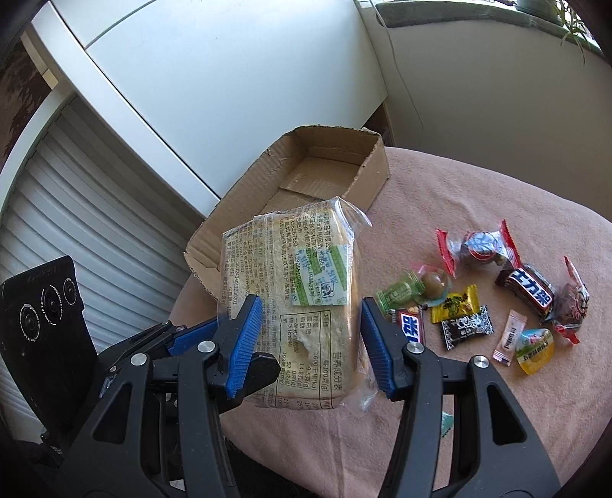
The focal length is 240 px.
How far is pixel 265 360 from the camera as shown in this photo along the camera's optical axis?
0.304 ft

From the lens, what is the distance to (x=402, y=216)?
9.98 inches

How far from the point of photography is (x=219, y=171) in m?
0.353

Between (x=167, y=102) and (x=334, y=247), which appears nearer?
(x=334, y=247)

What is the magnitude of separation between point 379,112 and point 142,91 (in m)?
0.712

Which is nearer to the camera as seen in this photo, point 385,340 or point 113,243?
point 385,340

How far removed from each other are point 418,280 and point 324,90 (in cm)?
45.6

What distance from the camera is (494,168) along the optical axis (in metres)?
0.537

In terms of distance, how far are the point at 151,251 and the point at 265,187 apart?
11.69 inches

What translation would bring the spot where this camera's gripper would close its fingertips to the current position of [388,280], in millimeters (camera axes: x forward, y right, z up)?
(96, 80, -2)

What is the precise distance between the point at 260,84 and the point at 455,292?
0.421 m

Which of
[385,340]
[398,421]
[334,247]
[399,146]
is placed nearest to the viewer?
[385,340]

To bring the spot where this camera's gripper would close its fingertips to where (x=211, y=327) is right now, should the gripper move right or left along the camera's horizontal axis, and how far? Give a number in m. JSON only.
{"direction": "left", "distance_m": 0.062}

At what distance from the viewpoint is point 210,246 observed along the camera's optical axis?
0.317 metres

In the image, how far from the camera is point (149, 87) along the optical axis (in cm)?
21.5

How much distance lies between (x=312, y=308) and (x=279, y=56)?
0.447 metres

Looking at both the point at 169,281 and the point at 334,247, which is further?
the point at 169,281

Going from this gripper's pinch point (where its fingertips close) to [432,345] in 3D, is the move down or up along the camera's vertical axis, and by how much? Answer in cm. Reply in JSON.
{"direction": "down", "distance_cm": 5.6}

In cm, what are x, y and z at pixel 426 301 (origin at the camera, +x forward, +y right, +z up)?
(19.3, 11.1, -5.6)

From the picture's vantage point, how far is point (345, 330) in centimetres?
9.4

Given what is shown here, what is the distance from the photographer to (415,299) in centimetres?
19.9

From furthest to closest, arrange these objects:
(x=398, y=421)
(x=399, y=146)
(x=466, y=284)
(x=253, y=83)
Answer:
(x=399, y=146), (x=253, y=83), (x=466, y=284), (x=398, y=421)

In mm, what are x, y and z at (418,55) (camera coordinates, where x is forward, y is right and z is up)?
(429, 299, 499)

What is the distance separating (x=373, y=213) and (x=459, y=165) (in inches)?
5.54

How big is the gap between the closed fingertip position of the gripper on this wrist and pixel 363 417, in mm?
132

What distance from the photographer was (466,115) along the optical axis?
1.577ft

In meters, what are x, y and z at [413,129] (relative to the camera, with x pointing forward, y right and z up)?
(0.669, 0.356, 0.375)
